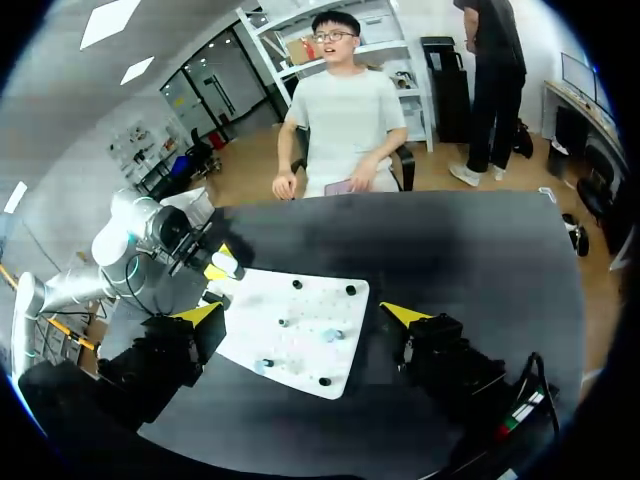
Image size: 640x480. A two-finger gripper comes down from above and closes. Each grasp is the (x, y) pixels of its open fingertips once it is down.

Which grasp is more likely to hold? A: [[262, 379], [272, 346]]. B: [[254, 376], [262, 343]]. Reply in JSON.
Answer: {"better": "A", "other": "slips"}

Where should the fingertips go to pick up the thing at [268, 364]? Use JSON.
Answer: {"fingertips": [[264, 374], [271, 351]]}

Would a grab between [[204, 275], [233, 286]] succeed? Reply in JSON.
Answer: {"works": false, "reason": "slips"}

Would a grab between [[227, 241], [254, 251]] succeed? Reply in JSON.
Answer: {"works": false, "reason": "misses"}

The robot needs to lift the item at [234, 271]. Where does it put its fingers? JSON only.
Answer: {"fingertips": [[224, 279], [228, 244]]}

